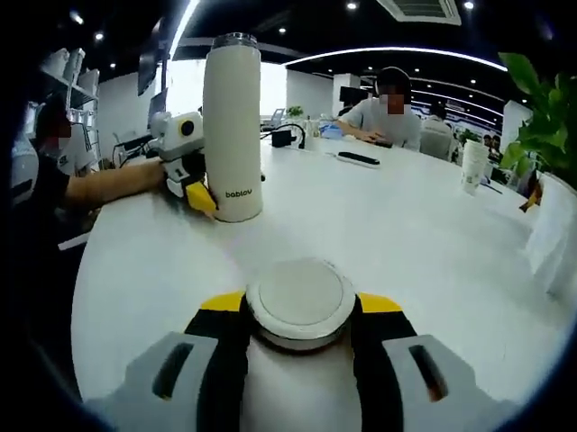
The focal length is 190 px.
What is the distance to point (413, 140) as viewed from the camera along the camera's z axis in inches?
37.19

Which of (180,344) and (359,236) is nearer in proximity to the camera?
(180,344)

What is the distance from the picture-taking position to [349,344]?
9.0 centimetres

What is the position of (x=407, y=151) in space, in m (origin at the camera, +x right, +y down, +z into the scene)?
(0.541, -0.285, 0.805)

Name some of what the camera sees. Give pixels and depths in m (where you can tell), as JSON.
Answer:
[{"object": "desk", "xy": [424, 224], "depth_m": 0.212}, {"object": "cup lid", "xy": [300, 301], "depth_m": 0.089}, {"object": "water cup", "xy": [233, 126]}, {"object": "green plant", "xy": [545, 116]}, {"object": "seated person", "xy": [384, 113], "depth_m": 0.930}]

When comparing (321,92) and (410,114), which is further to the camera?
(321,92)

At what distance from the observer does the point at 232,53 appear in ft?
0.421

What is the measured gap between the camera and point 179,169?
0.225 m

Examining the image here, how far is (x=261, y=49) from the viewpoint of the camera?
3.374 meters

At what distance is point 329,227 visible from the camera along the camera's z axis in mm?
208

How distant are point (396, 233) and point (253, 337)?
0.180 m

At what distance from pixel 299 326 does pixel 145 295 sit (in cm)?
13.1

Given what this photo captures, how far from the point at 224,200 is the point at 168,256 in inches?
3.48

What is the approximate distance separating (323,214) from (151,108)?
130.0 centimetres

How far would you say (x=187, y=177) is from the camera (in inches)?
8.52

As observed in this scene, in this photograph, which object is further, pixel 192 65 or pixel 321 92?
pixel 321 92

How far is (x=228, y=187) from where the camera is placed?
0.636 ft

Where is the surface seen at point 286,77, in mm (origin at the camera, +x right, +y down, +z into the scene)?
(-339, -3722, 4460)
